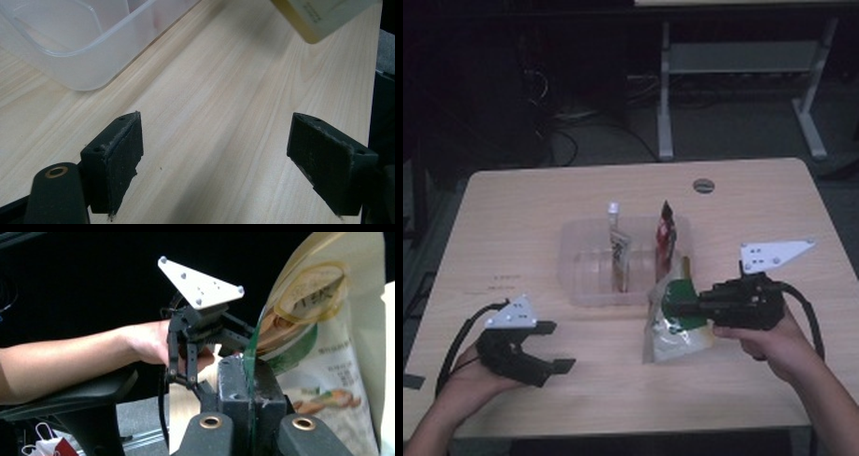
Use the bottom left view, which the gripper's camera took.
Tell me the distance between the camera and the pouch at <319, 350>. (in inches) 5.6 inches
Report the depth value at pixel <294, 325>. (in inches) 4.8 inches
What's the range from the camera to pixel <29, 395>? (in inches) 17.1 inches
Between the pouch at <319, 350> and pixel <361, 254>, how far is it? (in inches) 2.2 inches
